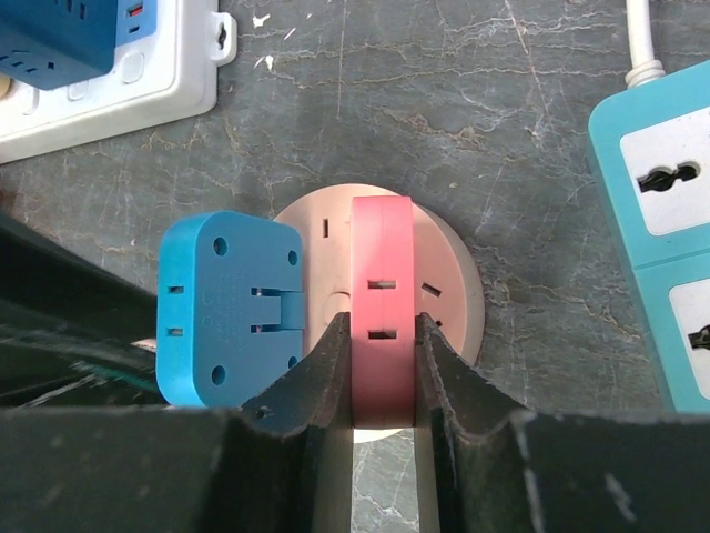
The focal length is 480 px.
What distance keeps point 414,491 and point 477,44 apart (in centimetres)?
19.0

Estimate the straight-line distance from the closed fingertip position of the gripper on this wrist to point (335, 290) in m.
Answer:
0.043

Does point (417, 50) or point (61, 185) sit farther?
point (61, 185)

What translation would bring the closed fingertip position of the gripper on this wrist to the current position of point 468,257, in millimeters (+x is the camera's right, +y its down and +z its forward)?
(36, -21, 41)

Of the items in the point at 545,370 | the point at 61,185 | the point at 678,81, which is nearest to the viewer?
the point at 678,81

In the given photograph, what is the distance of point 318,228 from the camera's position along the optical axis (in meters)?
0.195

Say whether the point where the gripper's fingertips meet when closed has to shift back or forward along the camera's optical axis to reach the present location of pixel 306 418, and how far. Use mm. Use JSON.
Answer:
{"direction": "back", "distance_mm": 77}

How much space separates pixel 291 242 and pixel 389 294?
0.071 meters

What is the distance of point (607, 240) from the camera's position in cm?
17.2

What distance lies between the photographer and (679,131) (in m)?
0.138

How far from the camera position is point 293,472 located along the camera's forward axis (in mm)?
51

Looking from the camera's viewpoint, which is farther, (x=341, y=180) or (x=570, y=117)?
(x=341, y=180)

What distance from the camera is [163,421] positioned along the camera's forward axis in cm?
3.5

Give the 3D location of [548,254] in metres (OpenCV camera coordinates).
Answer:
(0.075, -0.005, 0.181)

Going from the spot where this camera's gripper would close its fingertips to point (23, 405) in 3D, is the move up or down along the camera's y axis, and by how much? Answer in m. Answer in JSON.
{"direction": "down", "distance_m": 0.024}

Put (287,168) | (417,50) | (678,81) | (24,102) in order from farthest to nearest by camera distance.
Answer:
1. (24,102)
2. (287,168)
3. (417,50)
4. (678,81)

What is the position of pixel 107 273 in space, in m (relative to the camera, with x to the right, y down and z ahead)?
(-0.096, 0.003, 0.194)

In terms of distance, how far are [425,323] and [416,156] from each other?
4.05 inches

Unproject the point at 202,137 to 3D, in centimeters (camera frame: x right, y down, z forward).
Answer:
(-8.3, -7.1, 26.8)

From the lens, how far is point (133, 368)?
16.2 centimetres

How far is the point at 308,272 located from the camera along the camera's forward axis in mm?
193

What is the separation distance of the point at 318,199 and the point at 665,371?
0.447 ft

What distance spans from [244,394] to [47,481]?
0.128m

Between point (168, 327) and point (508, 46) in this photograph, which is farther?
point (508, 46)

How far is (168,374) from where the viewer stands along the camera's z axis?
14.5cm

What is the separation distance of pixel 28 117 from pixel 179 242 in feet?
0.683

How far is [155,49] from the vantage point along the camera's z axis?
0.246 metres
